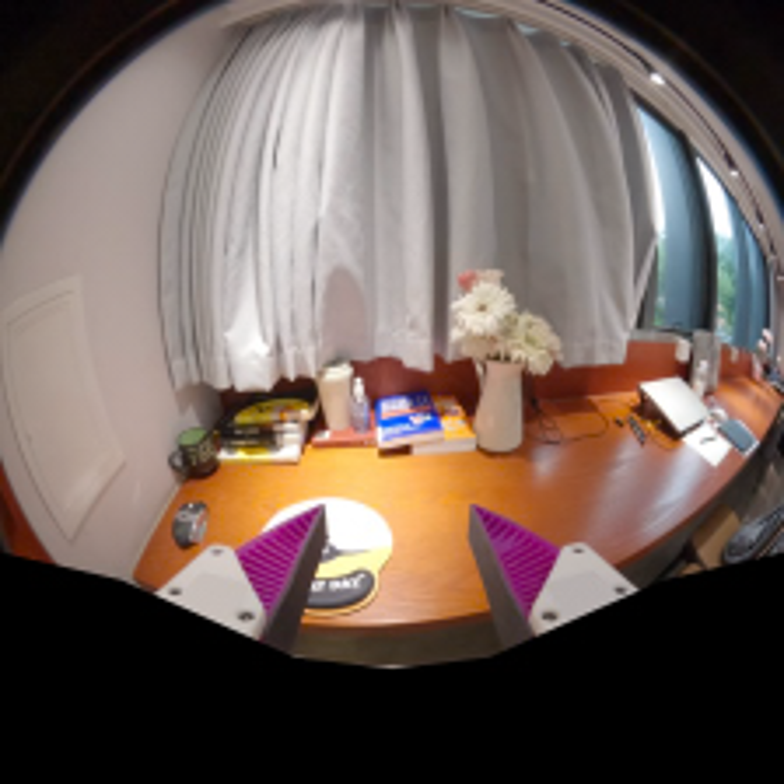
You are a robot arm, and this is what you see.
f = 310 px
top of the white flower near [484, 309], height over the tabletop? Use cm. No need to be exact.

It reaches 37 cm.

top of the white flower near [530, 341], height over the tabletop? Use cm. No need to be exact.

Its top is 31 cm up.

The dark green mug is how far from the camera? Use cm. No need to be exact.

Somewhere near 58 cm.

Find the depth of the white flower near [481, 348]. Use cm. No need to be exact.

Its depth is about 58 cm.

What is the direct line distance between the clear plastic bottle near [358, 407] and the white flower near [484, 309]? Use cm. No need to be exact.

About 36 cm apart.

